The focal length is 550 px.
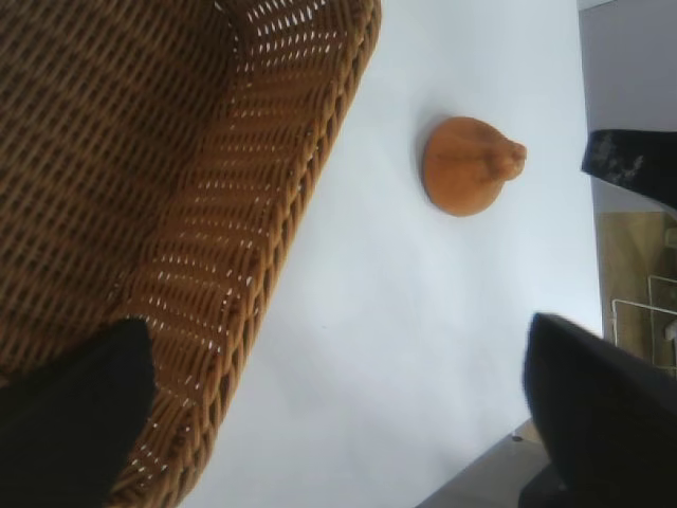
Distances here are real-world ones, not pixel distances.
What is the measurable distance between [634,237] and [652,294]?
37.8 centimetres

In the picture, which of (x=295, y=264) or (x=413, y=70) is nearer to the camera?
(x=295, y=264)

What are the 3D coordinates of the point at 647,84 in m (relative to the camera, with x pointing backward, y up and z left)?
(-0.684, 0.193, -0.376)

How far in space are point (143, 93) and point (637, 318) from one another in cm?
336.4

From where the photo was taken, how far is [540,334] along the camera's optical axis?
11.7 cm

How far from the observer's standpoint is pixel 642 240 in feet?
10.36

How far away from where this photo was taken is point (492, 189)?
45.3 centimetres

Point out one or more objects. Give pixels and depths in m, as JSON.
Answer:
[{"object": "orange", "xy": [468, 165], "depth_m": 0.443}]

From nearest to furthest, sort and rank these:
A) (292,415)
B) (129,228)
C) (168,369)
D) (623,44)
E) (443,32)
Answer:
1. (168,369)
2. (129,228)
3. (292,415)
4. (443,32)
5. (623,44)

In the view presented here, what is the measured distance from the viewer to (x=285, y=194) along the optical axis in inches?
9.96

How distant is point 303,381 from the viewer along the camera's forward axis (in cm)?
38.4

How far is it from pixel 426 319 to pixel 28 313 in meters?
0.31

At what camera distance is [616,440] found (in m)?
0.09

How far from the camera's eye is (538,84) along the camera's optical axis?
0.60 m

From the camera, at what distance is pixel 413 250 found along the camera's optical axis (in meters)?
0.46

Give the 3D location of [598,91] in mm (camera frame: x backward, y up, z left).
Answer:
(-716, 193, -329)

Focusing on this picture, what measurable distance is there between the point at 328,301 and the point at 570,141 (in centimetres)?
40.9

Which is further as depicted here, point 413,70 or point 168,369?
point 413,70
